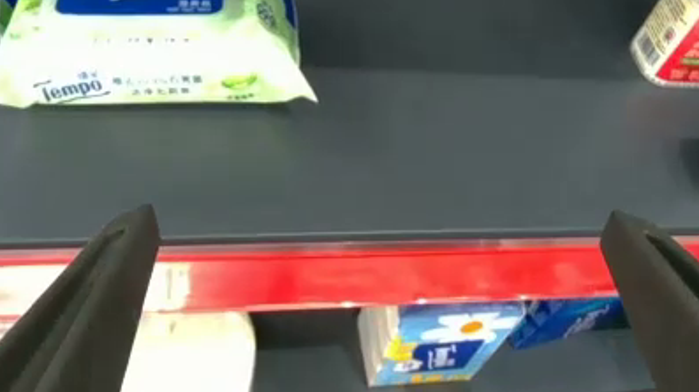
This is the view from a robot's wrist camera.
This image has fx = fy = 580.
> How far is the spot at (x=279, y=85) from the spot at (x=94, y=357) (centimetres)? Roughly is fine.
The distance is about 29 centimetres.
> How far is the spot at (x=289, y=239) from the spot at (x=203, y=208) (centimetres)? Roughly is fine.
The distance is about 5 centimetres.
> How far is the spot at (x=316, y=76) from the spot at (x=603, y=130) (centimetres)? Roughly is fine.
The distance is about 21 centimetres.
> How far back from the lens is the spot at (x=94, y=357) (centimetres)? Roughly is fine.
The spot at (x=94, y=357) sits about 9 centimetres away.
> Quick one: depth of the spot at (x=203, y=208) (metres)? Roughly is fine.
Approximately 0.34 metres.
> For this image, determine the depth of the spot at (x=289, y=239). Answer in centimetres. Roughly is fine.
About 34 centimetres from the camera.
